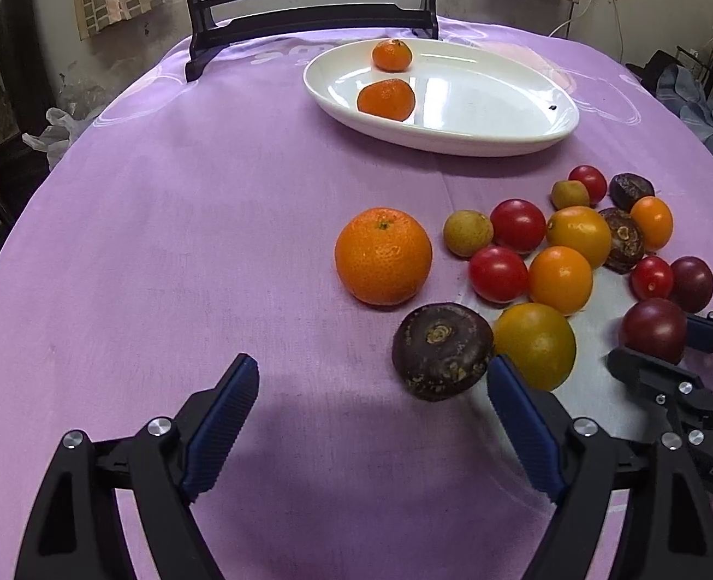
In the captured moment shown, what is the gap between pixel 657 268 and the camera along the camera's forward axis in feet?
0.458

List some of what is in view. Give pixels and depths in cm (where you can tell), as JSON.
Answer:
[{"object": "dark water chestnut", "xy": [441, 351]}, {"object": "white oval plate", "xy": [486, 142], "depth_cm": 18.0}, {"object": "larger mandarin", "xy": [383, 256], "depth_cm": 13.9}, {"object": "black-framed screen", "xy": [311, 20], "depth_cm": 36.5}]

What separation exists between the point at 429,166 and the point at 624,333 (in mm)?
164

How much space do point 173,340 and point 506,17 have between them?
125.4 cm

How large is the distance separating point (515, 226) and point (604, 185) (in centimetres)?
10.7

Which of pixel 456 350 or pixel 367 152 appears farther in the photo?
pixel 367 152

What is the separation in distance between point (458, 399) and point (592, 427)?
71 mm

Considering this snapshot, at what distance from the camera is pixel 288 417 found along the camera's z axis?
0.133 meters

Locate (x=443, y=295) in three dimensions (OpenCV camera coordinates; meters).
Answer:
(0.043, 0.003, 0.165)

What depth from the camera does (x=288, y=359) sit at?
0.147 meters

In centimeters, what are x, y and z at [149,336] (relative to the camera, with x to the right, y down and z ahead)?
(-11.0, 2.6, 15.3)

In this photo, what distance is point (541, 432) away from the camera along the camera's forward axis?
7.2 cm

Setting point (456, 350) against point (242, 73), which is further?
point (242, 73)

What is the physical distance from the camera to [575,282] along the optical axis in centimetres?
13.5

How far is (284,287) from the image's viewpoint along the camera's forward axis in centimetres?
16.8

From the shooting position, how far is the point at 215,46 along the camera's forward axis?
37.8 cm

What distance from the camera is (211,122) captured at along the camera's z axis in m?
0.264

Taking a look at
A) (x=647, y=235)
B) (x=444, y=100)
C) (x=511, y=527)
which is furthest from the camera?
(x=444, y=100)
